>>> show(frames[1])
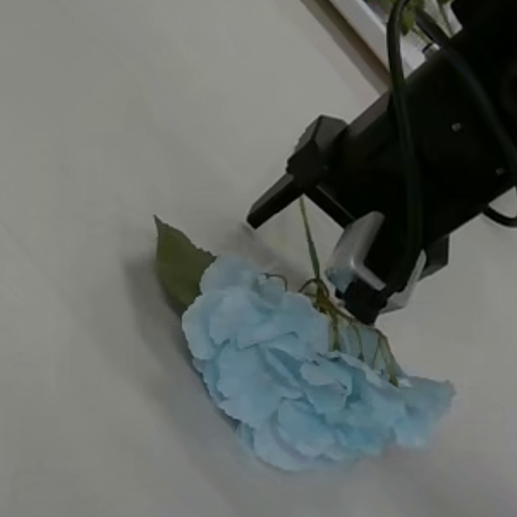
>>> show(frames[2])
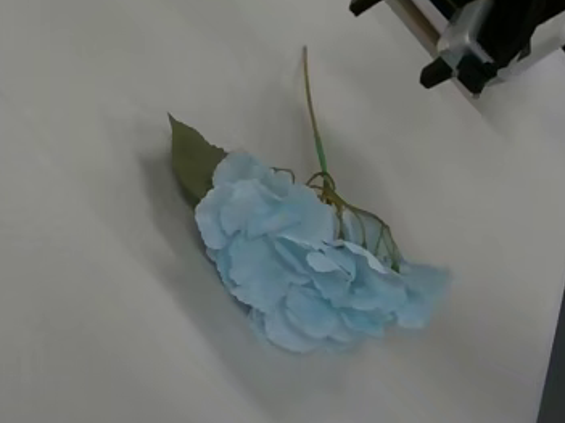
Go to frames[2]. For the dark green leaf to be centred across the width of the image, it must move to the right.
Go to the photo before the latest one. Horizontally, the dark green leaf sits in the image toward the left.
